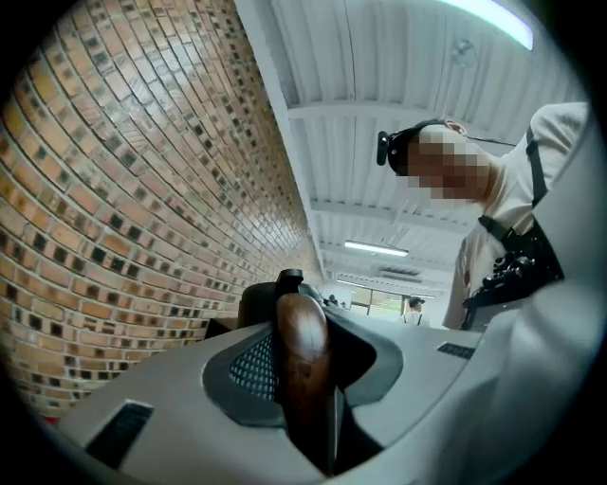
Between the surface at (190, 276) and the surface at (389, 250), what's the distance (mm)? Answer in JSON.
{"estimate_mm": 2978}
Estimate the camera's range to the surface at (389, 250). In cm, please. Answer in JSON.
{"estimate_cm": 249.8}
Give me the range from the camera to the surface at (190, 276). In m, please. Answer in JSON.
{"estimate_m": 0.577}
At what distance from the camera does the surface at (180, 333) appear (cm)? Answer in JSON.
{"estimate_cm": 51.2}
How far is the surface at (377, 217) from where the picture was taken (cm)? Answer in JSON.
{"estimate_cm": 218.0}
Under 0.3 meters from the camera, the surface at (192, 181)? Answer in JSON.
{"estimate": false}
